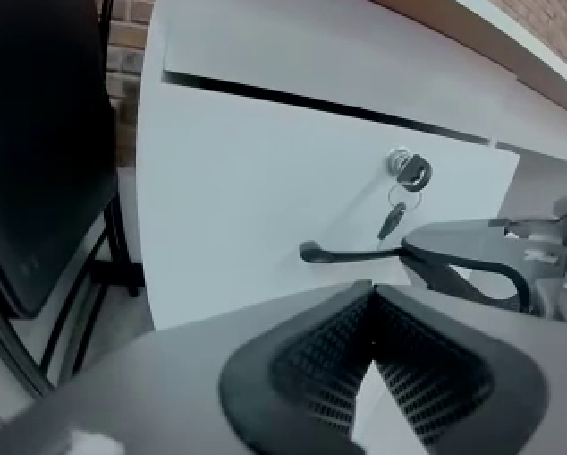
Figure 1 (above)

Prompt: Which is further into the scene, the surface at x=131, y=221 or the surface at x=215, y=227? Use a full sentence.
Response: In this photo, of the surface at x=131, y=221 and the surface at x=215, y=227, the more distant one is the surface at x=131, y=221.

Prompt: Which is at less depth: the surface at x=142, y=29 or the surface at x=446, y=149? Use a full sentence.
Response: Looking at the surface at x=142, y=29 and the surface at x=446, y=149, what sits nearer the lens is the surface at x=446, y=149.

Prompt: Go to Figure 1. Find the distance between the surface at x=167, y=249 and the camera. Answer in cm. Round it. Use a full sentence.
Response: The surface at x=167, y=249 sits 22 centimetres from the camera.

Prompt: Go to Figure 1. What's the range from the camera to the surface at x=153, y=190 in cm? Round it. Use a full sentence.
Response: The distance between the lens and the surface at x=153, y=190 is 20 centimetres.

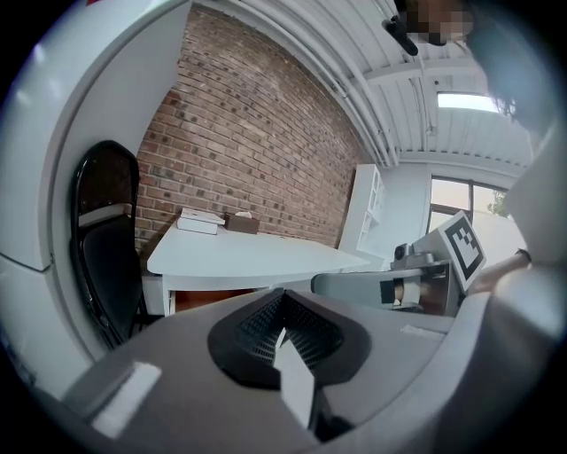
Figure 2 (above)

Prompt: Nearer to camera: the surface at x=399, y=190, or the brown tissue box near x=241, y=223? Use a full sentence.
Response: Of the surface at x=399, y=190 and the brown tissue box near x=241, y=223, the one in front from the camera's view is the brown tissue box near x=241, y=223.

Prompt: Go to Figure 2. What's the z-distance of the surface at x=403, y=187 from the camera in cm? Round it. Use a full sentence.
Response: The photo places the surface at x=403, y=187 at a depth of 216 centimetres.

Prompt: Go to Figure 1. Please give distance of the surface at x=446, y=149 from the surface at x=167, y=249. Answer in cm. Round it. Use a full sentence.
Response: The 3D distance between the surface at x=446, y=149 and the surface at x=167, y=249 comes to 26 centimetres.

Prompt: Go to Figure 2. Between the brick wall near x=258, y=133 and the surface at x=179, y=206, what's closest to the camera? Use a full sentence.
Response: In the depth comparison of the brick wall near x=258, y=133 and the surface at x=179, y=206, the closer one is the surface at x=179, y=206.

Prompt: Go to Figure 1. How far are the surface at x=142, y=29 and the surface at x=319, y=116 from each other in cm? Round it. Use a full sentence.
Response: As the crow flies, the surface at x=142, y=29 to the surface at x=319, y=116 is 64 centimetres.

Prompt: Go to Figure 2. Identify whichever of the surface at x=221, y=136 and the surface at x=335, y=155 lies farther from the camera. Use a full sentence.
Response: Out of the surface at x=221, y=136 and the surface at x=335, y=155, the one further from the camera is the surface at x=335, y=155.

